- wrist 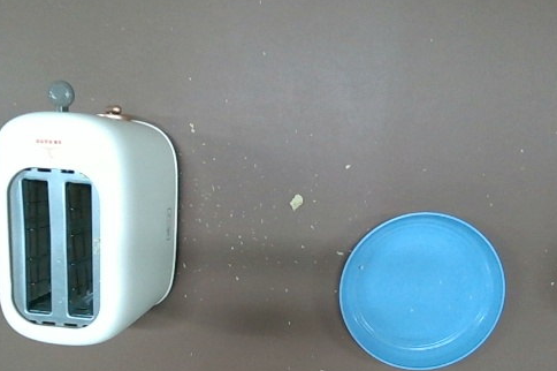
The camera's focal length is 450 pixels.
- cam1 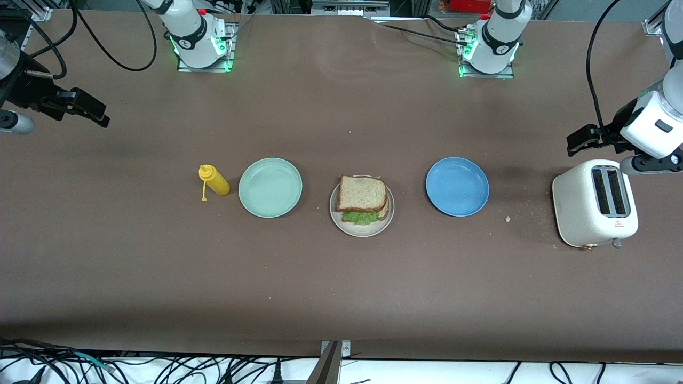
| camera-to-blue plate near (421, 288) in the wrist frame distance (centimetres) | 55.5 |
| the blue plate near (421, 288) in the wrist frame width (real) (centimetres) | 19.9 |
